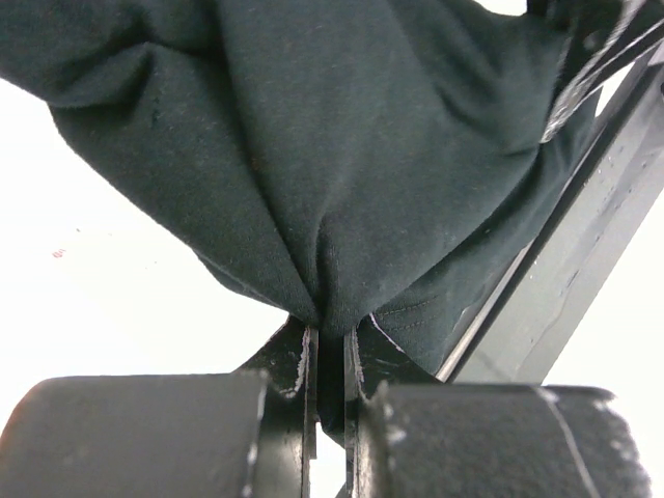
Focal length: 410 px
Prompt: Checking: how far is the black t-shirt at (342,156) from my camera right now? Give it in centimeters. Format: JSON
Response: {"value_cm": 14.0}

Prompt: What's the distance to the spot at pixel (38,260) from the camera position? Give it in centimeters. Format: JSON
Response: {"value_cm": 22.1}

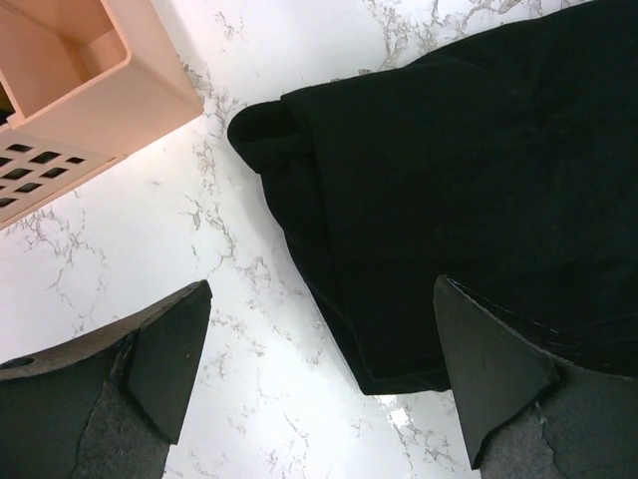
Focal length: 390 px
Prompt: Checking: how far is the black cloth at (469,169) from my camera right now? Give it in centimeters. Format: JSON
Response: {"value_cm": 21.9}

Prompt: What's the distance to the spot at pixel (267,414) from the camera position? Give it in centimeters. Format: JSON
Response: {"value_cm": 27.4}

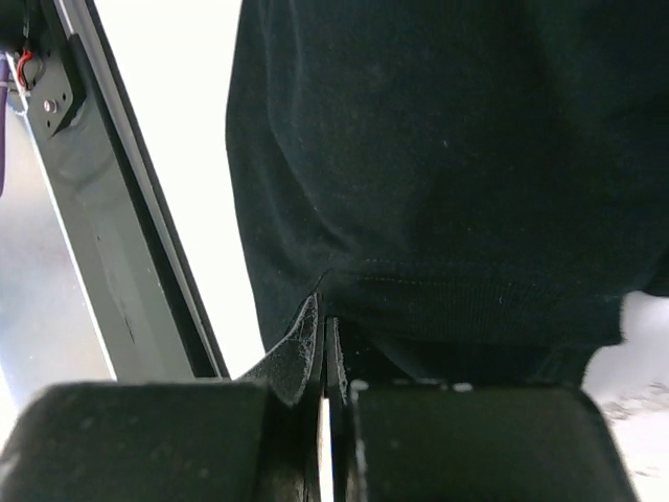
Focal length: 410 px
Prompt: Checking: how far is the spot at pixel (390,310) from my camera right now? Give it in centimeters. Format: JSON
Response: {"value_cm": 12.3}

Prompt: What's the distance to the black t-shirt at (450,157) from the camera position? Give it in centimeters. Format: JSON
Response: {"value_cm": 11.1}

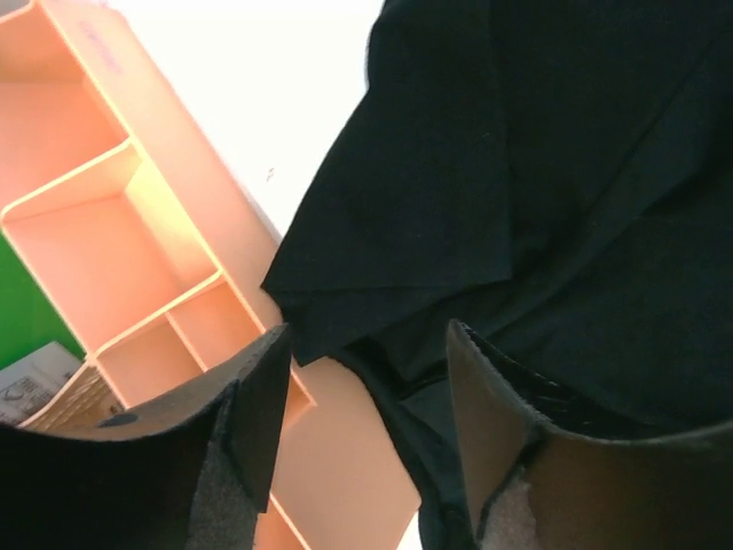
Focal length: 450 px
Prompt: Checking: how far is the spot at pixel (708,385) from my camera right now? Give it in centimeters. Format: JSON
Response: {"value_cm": 15.7}

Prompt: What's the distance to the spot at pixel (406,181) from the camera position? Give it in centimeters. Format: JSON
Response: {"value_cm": 18.6}

